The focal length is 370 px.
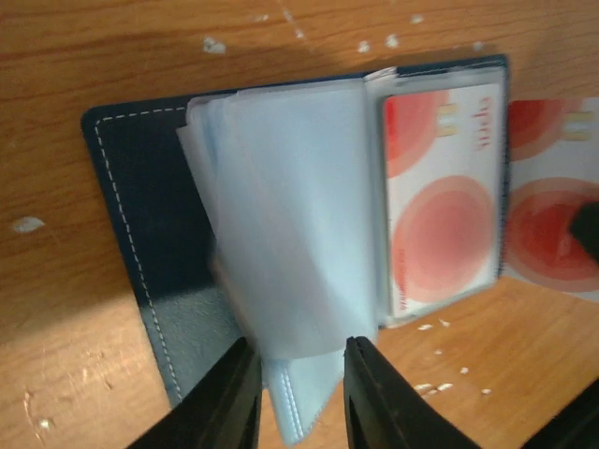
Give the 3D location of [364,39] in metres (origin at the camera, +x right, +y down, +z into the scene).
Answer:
(0.023, -0.063, 0.123)

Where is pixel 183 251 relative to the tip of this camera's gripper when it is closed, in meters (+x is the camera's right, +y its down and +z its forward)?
(-0.036, -0.027, 0.017)

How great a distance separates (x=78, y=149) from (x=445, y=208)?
125mm

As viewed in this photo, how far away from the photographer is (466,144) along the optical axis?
140 millimetres

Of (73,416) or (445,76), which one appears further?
(445,76)

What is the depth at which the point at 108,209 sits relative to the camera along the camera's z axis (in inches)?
3.91

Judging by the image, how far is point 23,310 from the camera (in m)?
0.096

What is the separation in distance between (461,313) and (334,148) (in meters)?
0.125

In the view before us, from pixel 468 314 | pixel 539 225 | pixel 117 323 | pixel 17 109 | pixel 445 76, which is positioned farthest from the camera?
pixel 468 314

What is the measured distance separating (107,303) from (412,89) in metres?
0.119

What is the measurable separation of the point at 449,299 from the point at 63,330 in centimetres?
14.4

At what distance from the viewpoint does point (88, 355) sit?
10.7 centimetres

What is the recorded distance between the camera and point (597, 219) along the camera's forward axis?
14.4 centimetres

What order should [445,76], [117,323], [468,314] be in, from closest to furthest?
[117,323] < [445,76] < [468,314]

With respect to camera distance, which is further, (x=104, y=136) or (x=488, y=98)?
(x=488, y=98)

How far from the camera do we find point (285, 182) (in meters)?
0.105

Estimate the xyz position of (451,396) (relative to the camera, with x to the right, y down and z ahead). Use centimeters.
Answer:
(8.6, 9.5, 20.2)

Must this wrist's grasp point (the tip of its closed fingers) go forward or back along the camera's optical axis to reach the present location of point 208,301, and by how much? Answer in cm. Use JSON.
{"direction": "forward", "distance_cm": 2.5}

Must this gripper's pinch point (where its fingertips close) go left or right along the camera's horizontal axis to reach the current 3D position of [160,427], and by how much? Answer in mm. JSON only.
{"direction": "left", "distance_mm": 22}

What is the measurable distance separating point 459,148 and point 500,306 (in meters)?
0.111

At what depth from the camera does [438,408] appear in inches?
7.78

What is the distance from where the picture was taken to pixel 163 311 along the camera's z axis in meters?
0.114

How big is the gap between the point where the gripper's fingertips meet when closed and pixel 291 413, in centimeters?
2.3

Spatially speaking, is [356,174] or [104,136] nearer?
[104,136]

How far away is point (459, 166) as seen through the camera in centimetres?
14.1

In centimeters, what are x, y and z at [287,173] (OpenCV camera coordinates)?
(-0.2, -1.5, 10.5)

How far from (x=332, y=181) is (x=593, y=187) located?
11.1 centimetres
